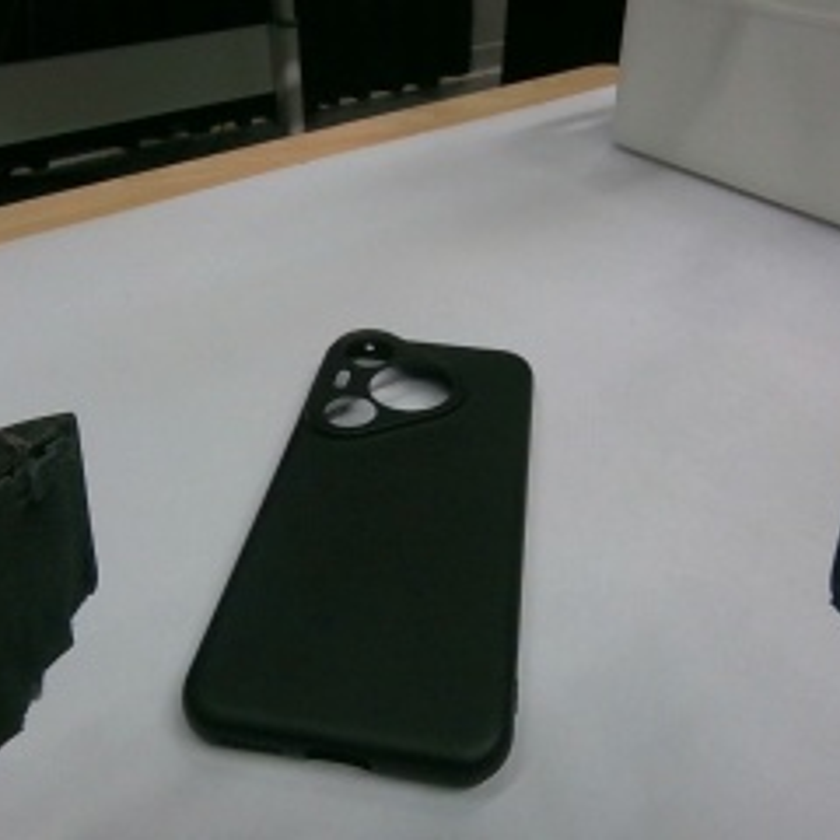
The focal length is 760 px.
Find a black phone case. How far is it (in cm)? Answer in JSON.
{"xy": [351, 670], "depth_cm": 18.0}
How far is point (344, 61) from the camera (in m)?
2.366
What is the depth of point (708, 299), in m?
0.335
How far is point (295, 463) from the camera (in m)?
0.237
